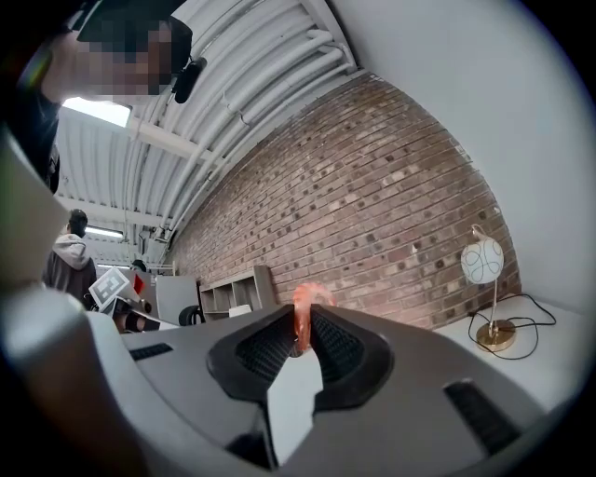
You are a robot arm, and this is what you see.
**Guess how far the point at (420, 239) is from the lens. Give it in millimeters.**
528

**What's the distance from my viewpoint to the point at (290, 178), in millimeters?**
977

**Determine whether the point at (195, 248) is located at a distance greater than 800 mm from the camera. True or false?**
True.

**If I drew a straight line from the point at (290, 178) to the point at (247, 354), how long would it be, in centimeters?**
104.2

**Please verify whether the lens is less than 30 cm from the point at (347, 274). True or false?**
False.

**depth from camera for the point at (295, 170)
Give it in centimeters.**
96.3

